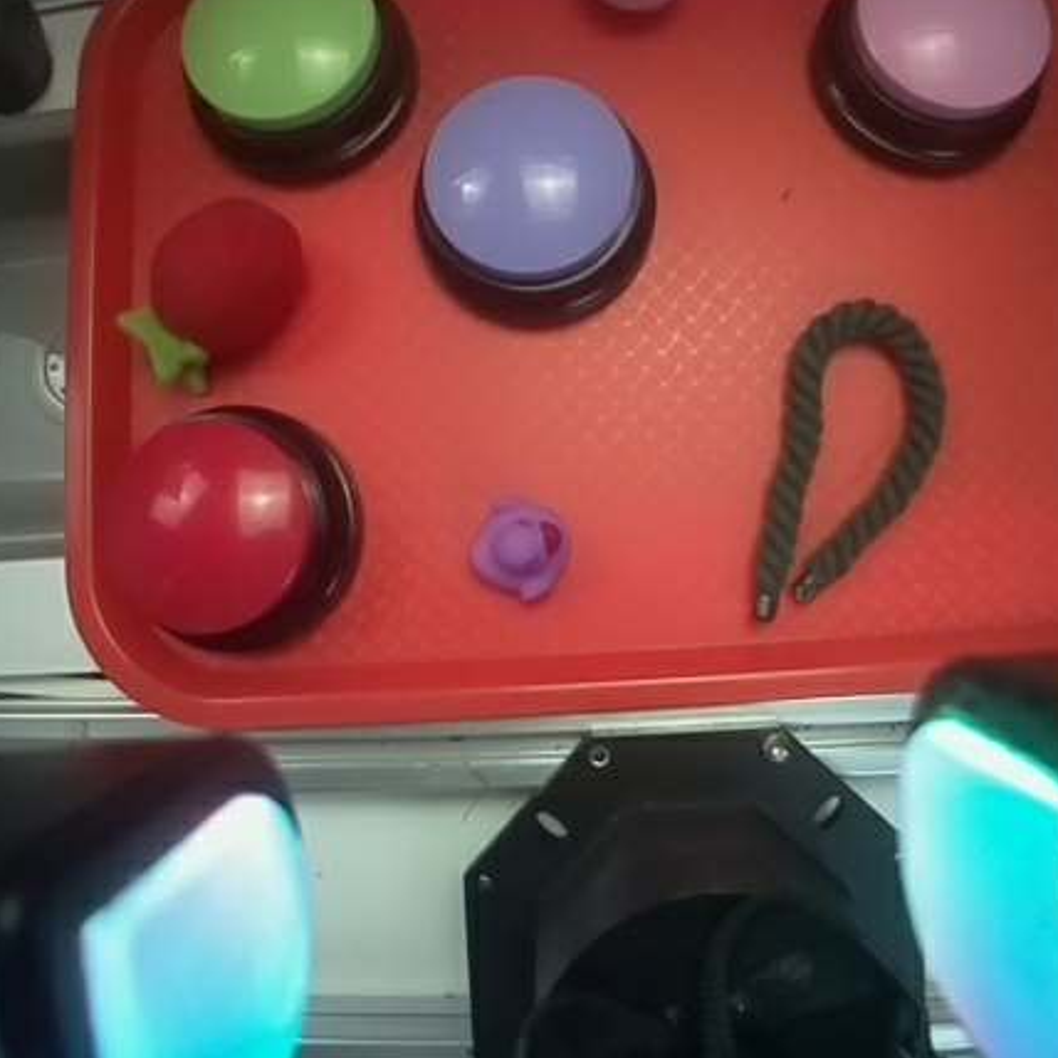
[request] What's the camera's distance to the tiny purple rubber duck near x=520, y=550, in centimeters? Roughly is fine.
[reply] It's roughly 27 cm from the lens.
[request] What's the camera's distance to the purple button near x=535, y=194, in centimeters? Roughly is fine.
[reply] It's roughly 26 cm from the lens.
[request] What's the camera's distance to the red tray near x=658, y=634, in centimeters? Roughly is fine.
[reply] It's roughly 29 cm from the lens.
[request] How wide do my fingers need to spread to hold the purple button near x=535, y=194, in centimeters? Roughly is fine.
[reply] It measures about 7 cm.
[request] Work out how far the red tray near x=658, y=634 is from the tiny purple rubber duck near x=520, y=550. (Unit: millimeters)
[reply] Estimated: 59 mm.
